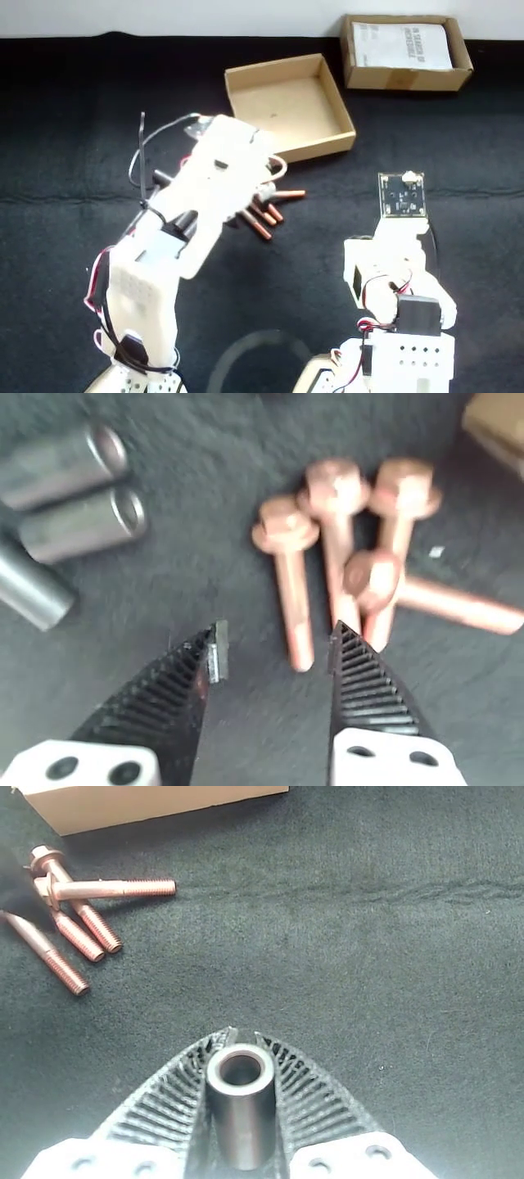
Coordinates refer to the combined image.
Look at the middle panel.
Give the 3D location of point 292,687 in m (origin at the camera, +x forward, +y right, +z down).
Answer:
(0.173, 0.018, 0.049)

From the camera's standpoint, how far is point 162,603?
0.159 m

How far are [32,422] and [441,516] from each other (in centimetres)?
14.4

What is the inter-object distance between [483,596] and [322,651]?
65 millimetres

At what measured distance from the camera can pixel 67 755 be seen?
7.3cm

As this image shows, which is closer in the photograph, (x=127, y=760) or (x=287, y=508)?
(x=127, y=760)

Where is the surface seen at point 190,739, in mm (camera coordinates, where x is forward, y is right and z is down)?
(98, -17, 41)

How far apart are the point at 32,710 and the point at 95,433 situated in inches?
6.37

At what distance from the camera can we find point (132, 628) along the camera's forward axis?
6.61 inches

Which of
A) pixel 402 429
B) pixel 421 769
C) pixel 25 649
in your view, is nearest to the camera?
pixel 421 769

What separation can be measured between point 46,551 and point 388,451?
0.127m

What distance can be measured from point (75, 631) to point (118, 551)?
0.165ft

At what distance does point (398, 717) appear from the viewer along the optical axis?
0.277 feet

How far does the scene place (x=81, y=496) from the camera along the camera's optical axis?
0.451 ft

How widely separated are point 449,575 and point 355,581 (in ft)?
0.120

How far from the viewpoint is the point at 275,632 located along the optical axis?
158 mm

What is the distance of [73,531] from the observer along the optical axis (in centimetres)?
13.4

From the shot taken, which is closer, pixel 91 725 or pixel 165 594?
pixel 91 725

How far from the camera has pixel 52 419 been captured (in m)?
0.128

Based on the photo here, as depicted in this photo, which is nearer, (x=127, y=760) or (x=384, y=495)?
(x=127, y=760)

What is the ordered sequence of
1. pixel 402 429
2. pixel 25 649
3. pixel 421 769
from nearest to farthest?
pixel 421 769
pixel 402 429
pixel 25 649

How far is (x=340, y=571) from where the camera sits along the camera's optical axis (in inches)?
5.38

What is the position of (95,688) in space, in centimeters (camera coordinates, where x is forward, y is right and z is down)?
(19.0, -8.1, 5.4)
